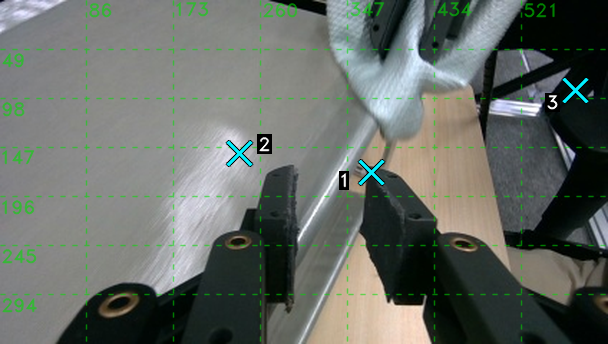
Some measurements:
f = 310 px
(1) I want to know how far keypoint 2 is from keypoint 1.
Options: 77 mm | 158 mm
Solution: 77 mm
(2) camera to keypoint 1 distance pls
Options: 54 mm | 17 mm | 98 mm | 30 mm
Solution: 98 mm
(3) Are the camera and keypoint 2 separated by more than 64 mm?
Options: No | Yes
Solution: Yes
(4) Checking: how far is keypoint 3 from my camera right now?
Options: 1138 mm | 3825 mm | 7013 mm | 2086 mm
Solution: 1138 mm
